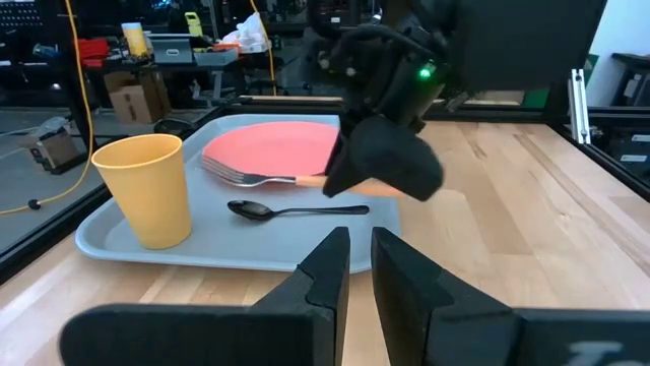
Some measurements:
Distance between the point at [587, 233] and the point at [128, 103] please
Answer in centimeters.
About 375.9 centimeters.
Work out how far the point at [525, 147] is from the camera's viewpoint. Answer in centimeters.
Estimated at 58.8 centimeters.
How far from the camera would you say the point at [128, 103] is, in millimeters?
Its depth is about 3234 millimeters.
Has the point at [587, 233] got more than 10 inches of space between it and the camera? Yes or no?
Yes
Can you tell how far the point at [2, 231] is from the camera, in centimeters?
About 179.4 centimeters from the camera.
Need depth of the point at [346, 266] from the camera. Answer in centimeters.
Somewhere near 7.8 centimeters.
